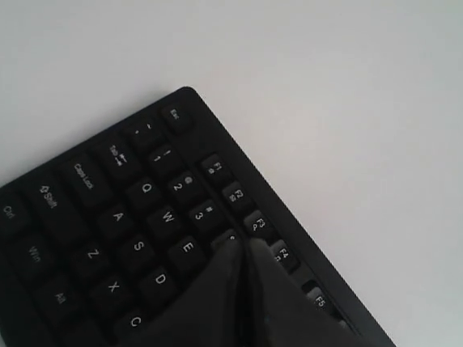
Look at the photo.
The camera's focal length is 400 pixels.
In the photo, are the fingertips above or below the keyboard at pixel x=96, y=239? below
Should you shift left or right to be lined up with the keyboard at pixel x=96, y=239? left
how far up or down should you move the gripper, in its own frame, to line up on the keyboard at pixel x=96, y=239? 2.2 cm down
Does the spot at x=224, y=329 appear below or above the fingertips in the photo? below
